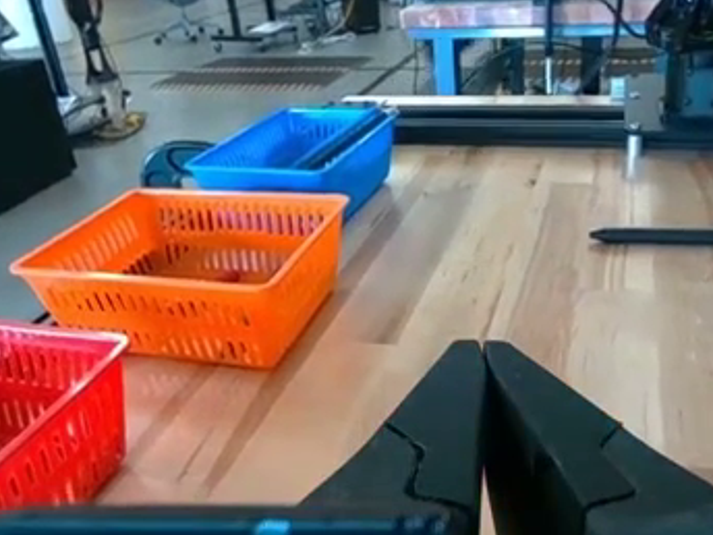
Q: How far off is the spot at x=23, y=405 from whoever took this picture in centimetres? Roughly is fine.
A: 32 centimeters.
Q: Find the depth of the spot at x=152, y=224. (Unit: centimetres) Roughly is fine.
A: 45 centimeters.
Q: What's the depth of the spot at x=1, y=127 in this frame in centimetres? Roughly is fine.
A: 305 centimeters.
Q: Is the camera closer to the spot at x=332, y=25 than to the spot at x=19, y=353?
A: No.
